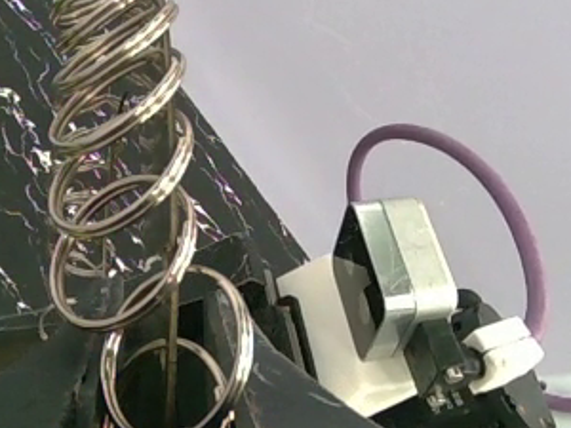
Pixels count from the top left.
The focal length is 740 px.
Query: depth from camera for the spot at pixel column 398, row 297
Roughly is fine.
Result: 230mm
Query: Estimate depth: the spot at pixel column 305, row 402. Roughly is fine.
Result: 86mm
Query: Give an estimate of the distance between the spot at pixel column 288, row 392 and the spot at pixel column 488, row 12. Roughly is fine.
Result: 738mm
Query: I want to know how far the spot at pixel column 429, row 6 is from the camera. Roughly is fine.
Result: 781mm
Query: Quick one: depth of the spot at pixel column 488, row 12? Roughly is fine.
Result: 764mm
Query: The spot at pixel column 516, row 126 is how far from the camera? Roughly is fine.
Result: 788mm
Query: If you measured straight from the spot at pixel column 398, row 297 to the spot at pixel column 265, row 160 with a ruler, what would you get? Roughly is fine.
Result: 665mm
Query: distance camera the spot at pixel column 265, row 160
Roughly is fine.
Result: 886mm
